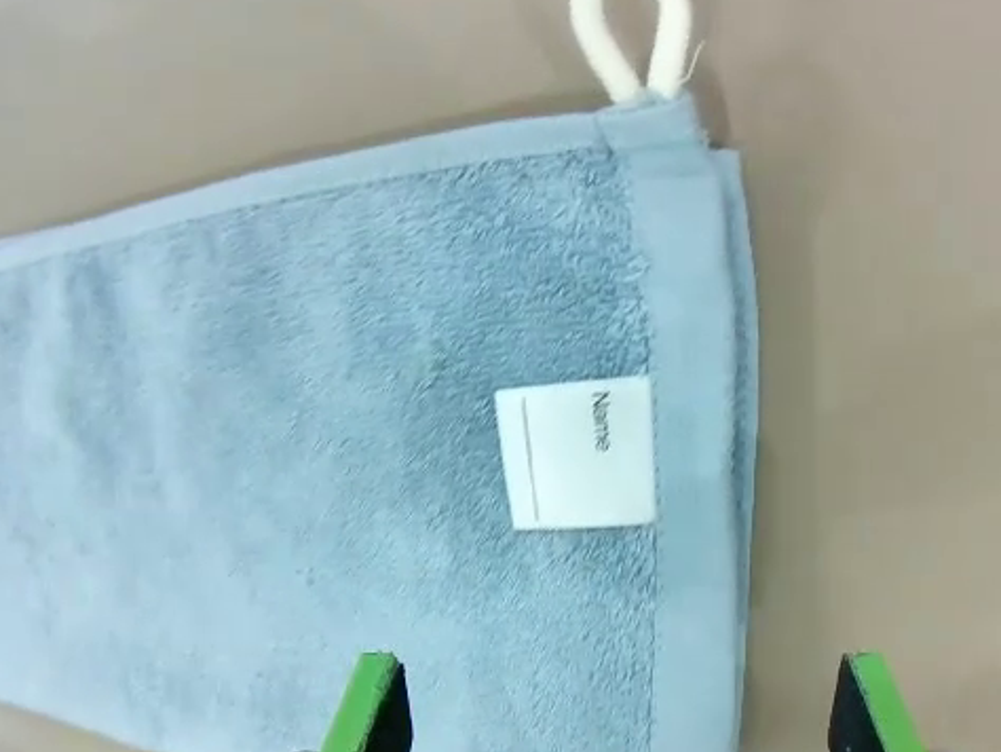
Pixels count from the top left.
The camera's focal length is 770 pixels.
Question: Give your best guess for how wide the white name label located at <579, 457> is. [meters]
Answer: About 0.033 meters across.

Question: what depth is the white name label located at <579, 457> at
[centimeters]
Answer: I'd say 16.6 centimeters.

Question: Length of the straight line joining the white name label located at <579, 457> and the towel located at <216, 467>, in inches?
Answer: 3.8 inches or so.

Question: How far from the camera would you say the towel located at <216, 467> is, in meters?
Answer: Approximately 0.183 meters.

